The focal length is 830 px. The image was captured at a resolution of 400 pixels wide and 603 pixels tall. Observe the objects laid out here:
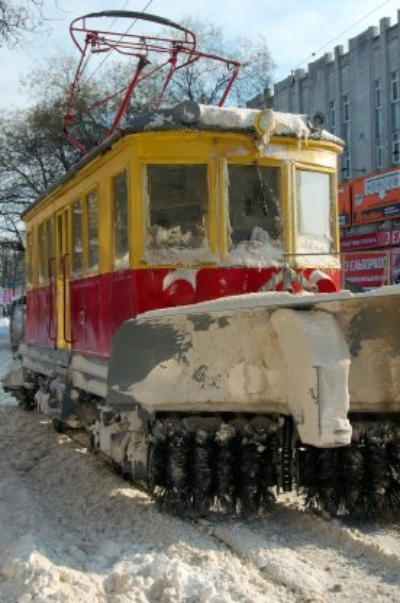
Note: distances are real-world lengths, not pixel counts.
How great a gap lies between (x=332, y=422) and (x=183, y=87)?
23.9 meters

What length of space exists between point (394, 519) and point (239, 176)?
2.65 m

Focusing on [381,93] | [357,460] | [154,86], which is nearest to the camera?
[357,460]

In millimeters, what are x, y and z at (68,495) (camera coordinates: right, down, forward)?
(-1058, 1559, 6773)

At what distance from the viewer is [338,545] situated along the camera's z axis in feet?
17.0

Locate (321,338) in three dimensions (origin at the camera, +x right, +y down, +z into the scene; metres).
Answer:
(0.73, 0.22, 5.01)

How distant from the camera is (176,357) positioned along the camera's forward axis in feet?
18.1

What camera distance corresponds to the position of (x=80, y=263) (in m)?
7.68

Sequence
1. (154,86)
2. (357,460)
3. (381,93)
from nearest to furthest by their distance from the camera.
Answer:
(357,460) → (154,86) → (381,93)

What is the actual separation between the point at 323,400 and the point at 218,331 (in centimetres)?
90

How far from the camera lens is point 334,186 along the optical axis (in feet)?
22.0

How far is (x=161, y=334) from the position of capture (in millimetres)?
5526

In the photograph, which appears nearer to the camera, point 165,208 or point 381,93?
point 165,208

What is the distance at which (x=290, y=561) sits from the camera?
4.83m

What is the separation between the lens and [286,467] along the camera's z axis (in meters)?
5.57

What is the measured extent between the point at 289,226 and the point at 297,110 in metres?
39.5

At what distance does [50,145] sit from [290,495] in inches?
949

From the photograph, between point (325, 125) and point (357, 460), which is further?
point (325, 125)

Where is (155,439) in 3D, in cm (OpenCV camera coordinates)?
(-30, 92, 559)

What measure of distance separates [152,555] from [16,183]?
86.4ft

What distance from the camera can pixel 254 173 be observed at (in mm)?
6187

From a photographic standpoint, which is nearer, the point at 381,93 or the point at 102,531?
the point at 102,531

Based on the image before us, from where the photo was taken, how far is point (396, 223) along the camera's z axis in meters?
34.3
